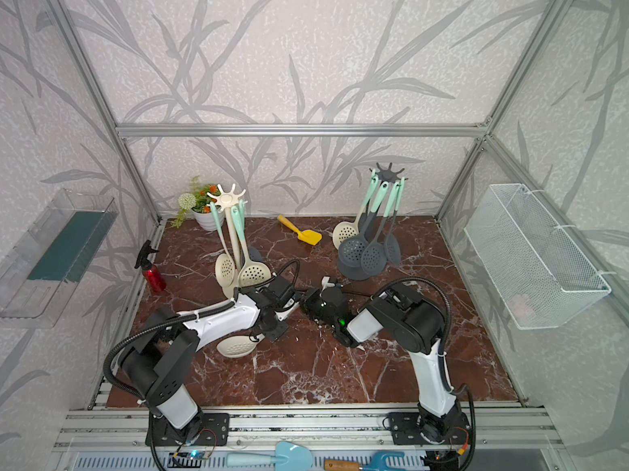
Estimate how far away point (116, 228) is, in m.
1.006
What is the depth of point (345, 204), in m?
1.231
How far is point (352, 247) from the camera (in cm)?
95.1
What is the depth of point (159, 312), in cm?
48.8
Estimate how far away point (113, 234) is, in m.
0.987
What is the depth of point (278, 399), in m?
0.799
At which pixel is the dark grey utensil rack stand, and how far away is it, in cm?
(389, 175), 77.2 cm
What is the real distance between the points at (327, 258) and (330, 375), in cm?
41.1
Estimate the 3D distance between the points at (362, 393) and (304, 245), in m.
0.530
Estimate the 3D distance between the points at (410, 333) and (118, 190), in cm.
99.0
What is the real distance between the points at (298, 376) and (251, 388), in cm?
13.5
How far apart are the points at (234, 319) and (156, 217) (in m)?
0.841
